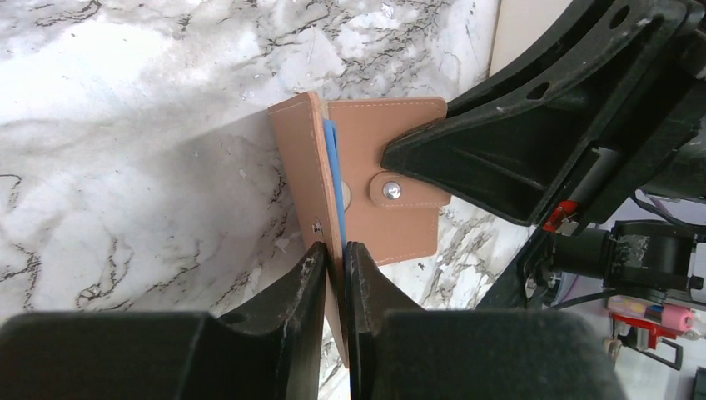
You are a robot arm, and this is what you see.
claw tip to the card holder at (391, 226) distance	70 mm.
